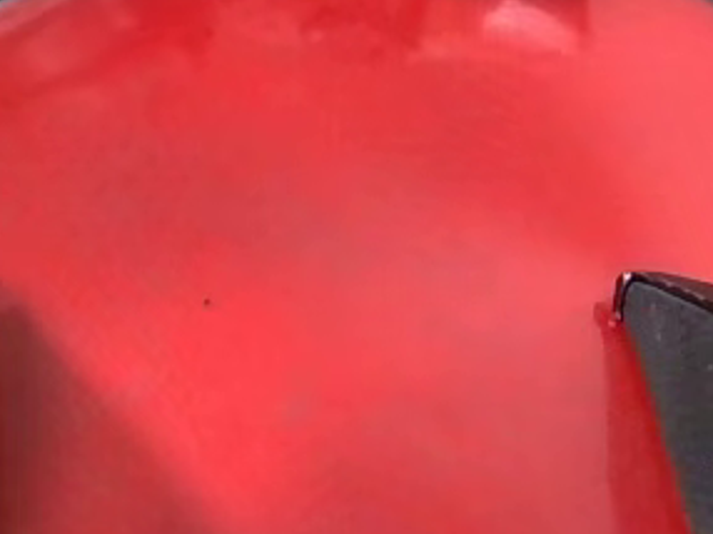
Distance (the surface at column 679, row 363, the surface at column 90, row 472) ... 2 inches.
range to the table tennis paddle at column 277, row 183 ... 4 inches.
line length the surface at column 644, row 255 to the surface at column 577, row 475 ... 1 inch.
